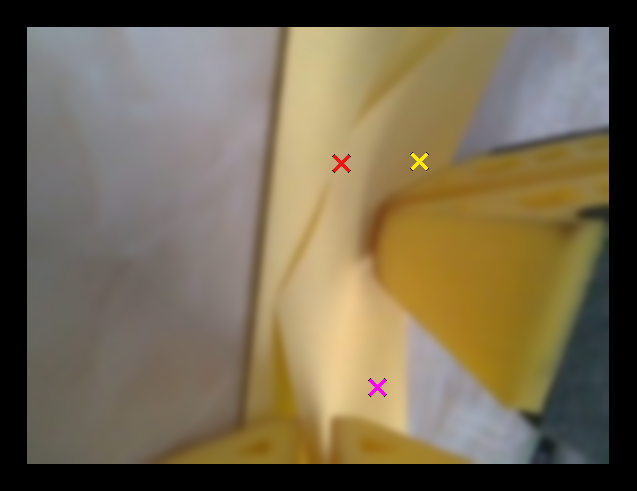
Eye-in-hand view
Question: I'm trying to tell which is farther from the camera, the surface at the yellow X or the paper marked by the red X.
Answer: The surface at the yellow X

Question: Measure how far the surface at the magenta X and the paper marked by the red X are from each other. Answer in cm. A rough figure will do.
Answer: 5cm

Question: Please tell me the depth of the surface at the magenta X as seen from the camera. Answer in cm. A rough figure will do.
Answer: 12cm

